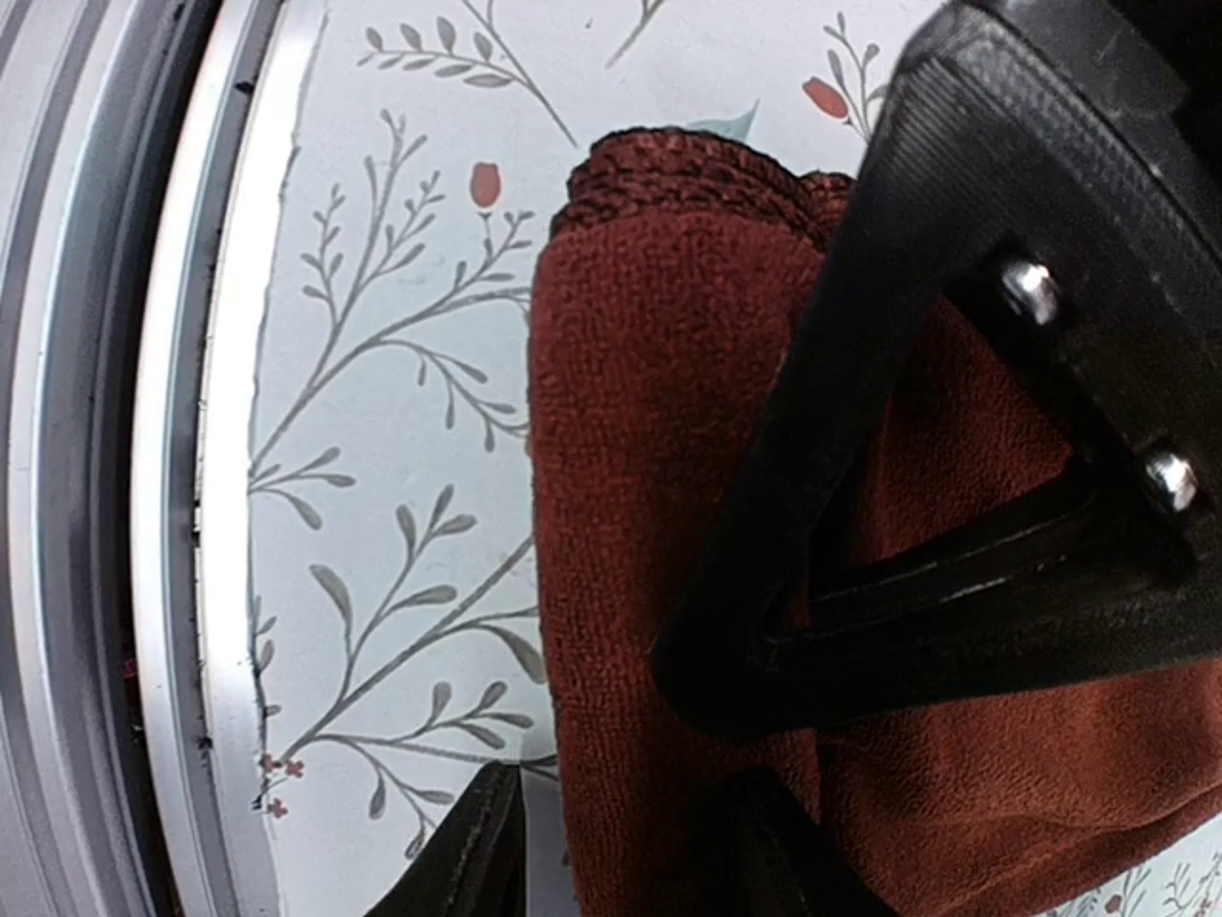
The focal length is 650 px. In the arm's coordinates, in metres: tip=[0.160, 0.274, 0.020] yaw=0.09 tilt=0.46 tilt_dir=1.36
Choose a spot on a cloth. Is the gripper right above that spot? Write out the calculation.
Cloth: at (995, 807)
Spot straight below the gripper: (622, 787)
Error right in the picture ≈ 0.075 m
Error up in the picture ≈ -0.021 m
Picture right, in the arm's axes = (cos(yaw), sin(yaw)) = (cos(0.09), sin(0.09)) = (0.996, 0.090)
Picture up, in the arm's axes = (-sin(yaw), cos(yaw)) = (-0.090, 0.996)
Move = error right × picture right + error up × picture up = 0.075 × (0.996, 0.090) + (-0.021) × (-0.090, 0.996) = (0.077, -0.014) m
Goal = tip + move = (0.160, 0.274) + (0.077, -0.014) = (0.237, 0.260) m
Distance to move = √(0.077² + (-0.014)²) = 0.078 m
Lined up (within 0.02 m)? 0.078 ≥ 0.02, so no
